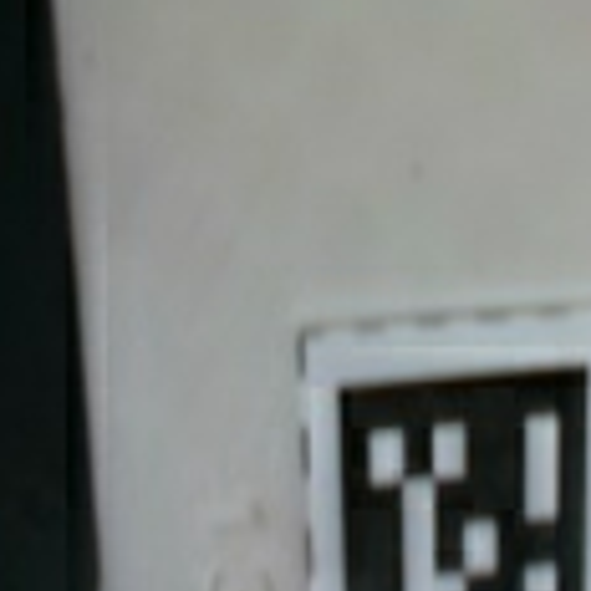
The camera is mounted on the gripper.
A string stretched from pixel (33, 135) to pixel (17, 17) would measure 0.7 inches.
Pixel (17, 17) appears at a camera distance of 8.9 inches.
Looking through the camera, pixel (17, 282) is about 9.4 inches away.
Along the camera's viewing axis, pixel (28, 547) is 10.0 inches out.
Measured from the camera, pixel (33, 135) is 9.1 inches away.
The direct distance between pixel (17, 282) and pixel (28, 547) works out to 1.9 inches.
